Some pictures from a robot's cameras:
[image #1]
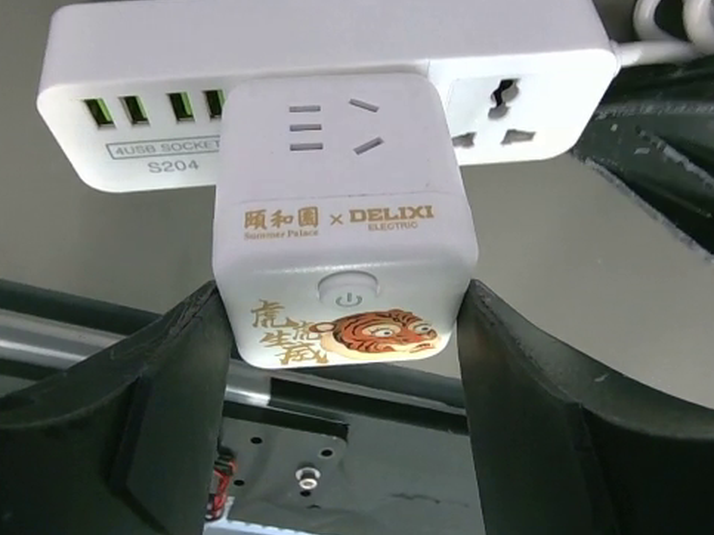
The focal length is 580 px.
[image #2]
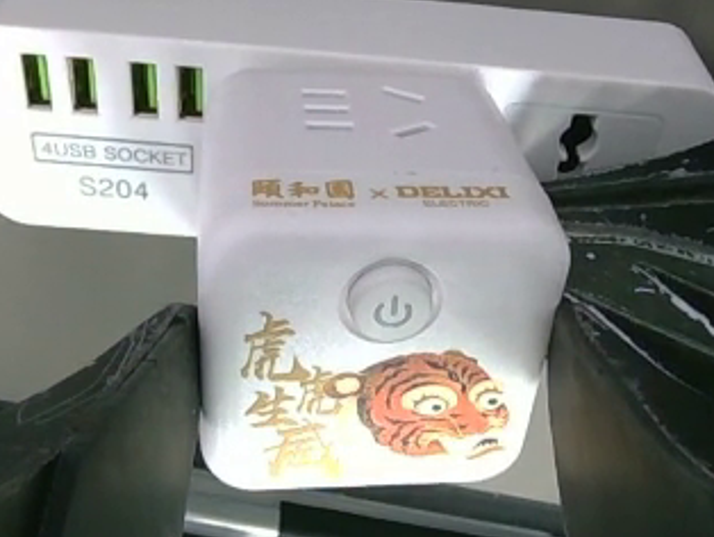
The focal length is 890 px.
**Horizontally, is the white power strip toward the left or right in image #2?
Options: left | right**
left

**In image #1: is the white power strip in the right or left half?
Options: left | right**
right

